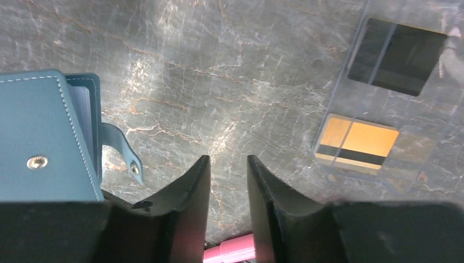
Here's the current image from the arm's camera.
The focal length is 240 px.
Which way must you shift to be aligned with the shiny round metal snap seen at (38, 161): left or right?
left
